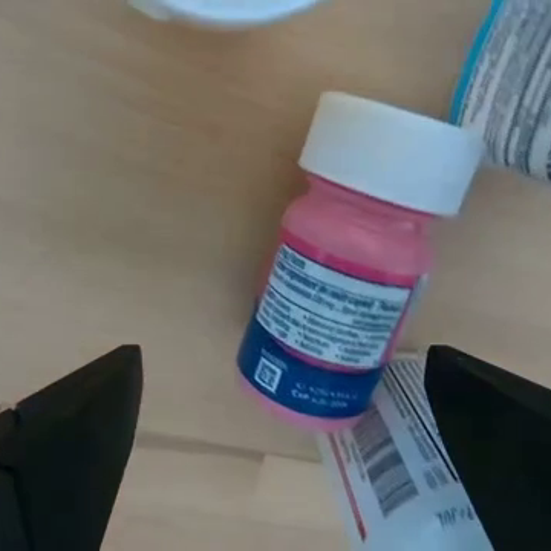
> In OpenGL-style texture coordinates with v = 0 at the bottom of the image, which has the greater v, the blue label seen at <329, 395> or the pink bottle seen at <391, 161>?
the pink bottle
> If this photo were printed mirror-reversed across a two-page spread, which page would the pink bottle seen at <391, 161> be on, right or left?
left
